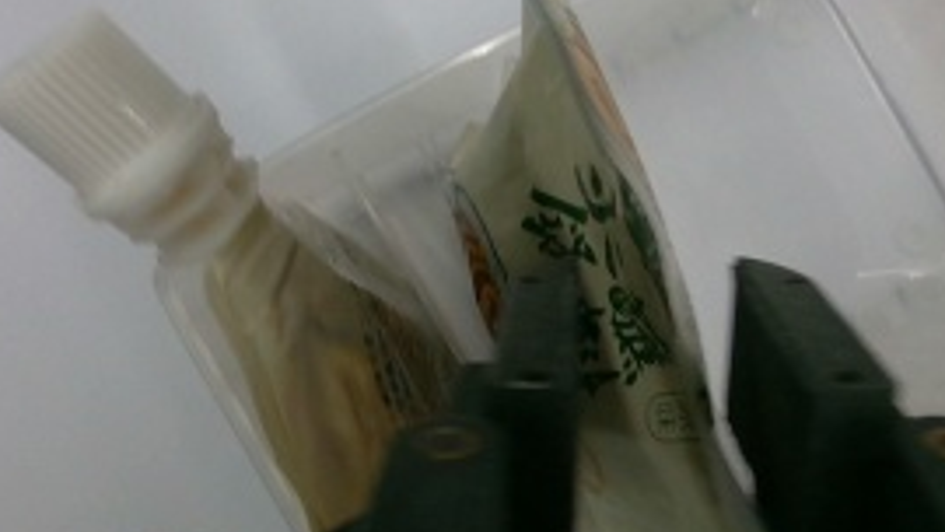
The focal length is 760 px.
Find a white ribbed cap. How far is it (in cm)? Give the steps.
Location: (131, 138)
Opposite edges: (77, 191), (177, 87)
Span in pixels = √((177 − 77)² + (191 − 87)²) = 144 px
True span ≈ 1.7 cm
Depth = focal length × true span ÷ span in pixels = 760 × 1.7 ÷ 144 = 9.0 cm
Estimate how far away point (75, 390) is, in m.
0.233
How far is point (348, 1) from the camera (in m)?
0.252
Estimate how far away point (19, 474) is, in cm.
22.9
